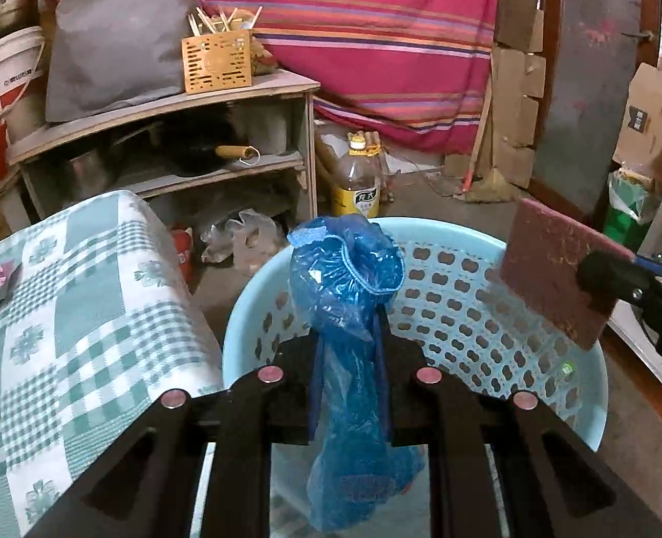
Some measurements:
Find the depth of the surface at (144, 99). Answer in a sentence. Looking through the camera, the surface at (144, 99) is about 55.3 cm away.
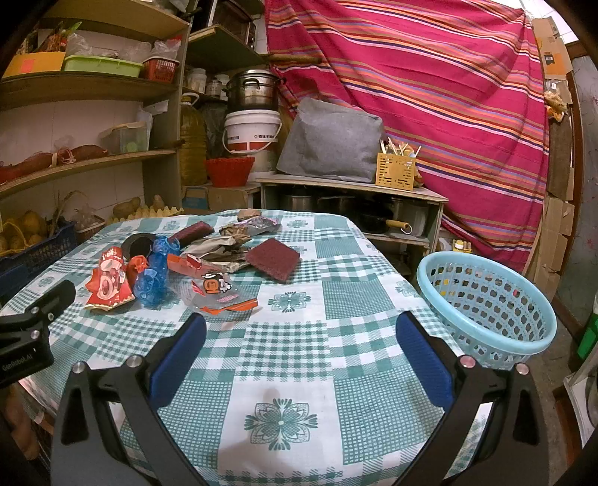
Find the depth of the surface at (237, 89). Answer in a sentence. Looking through the camera, the surface at (237, 89) is about 93.3 cm away.
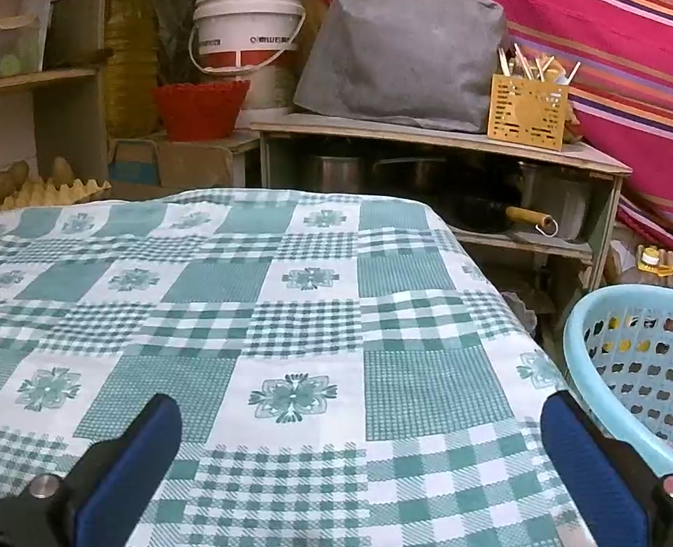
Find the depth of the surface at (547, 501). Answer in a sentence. Looking through the camera, the surface at (547, 501) is about 16.3 cm away.
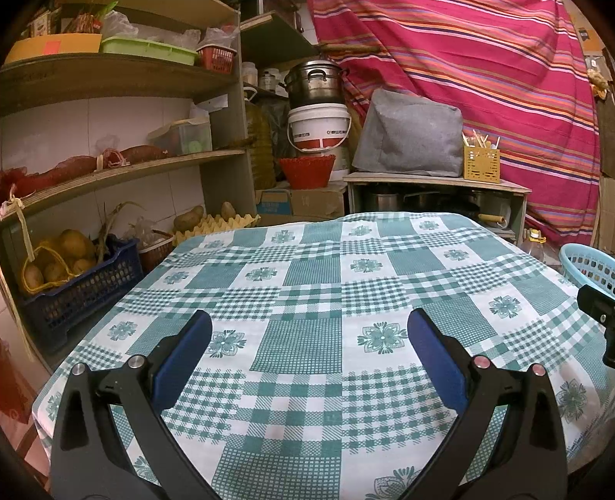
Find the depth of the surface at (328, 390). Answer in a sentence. Looking through the camera, the surface at (328, 390) is about 16.4 cm away.
